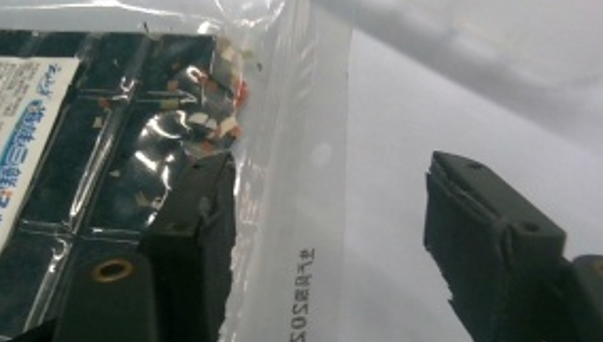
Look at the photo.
(1) how far the spot at pixel (x=111, y=241) from the spot at pixel (x=483, y=139)
(in inches) Number only.
Solution: 5.3
(2) I need to know which of the spot at pixel (x=557, y=234) and the spot at pixel (x=483, y=139) is farther from the camera.
Solution: spot at pixel (x=483, y=139)
(3) Need to know the nearer one: the spot at pixel (x=555, y=92) or the spot at pixel (x=487, y=255).
Solution: spot at pixel (x=487, y=255)
